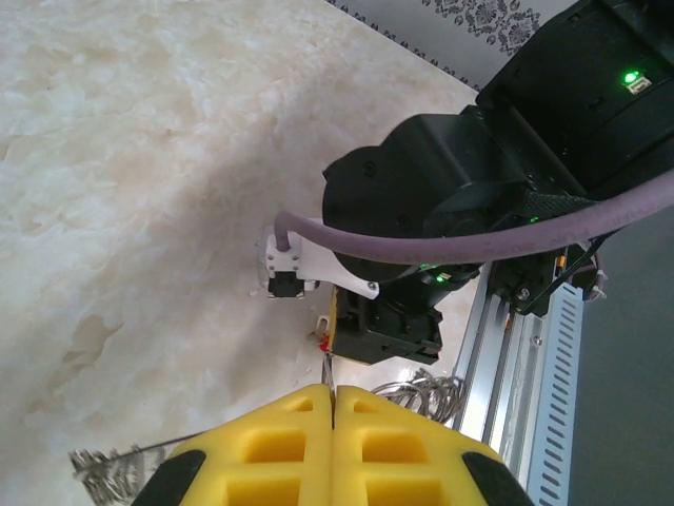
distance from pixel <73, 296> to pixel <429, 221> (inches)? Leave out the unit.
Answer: 11.4
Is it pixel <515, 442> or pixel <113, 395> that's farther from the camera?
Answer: pixel <515, 442>
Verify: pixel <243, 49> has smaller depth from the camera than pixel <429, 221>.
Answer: No.
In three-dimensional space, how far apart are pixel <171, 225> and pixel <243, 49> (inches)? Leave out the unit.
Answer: 11.1
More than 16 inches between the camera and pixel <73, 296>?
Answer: No.
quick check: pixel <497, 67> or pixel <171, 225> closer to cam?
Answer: pixel <171, 225>
